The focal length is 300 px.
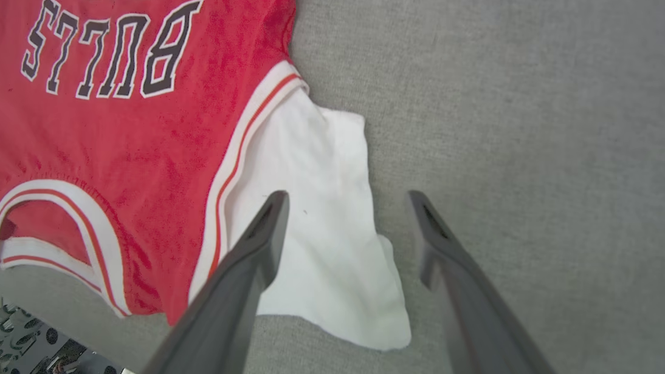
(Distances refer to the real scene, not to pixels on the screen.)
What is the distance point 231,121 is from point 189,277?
0.097 meters

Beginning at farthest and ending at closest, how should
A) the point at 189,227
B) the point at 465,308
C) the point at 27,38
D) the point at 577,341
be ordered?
the point at 27,38 → the point at 189,227 → the point at 577,341 → the point at 465,308

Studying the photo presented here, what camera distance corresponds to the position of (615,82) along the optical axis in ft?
0.490

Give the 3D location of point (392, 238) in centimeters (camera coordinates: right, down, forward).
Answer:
(3.3, 2.8, 16.1)

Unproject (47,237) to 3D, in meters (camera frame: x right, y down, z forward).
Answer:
(-0.197, 0.035, 0.204)

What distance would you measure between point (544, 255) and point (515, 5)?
0.463 ft

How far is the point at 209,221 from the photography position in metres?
0.179

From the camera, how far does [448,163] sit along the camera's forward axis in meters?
0.159

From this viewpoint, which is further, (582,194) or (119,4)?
(119,4)

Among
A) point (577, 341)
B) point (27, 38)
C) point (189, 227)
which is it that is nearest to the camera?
point (577, 341)

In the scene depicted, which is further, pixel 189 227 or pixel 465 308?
pixel 189 227

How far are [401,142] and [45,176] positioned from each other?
9.55 inches

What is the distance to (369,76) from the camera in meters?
0.170

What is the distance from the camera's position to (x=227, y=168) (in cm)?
17.5

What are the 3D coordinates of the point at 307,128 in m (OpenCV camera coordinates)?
(-0.014, -0.033, 0.165)

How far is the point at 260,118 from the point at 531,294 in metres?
0.170

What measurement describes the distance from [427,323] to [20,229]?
0.928 feet

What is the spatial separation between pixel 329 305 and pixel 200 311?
0.108 m

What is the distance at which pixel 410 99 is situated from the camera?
165mm

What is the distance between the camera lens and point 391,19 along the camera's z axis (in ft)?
0.564

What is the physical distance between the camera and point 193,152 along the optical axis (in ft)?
0.601

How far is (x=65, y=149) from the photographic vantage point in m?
0.203

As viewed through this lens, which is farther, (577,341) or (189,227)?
(189,227)
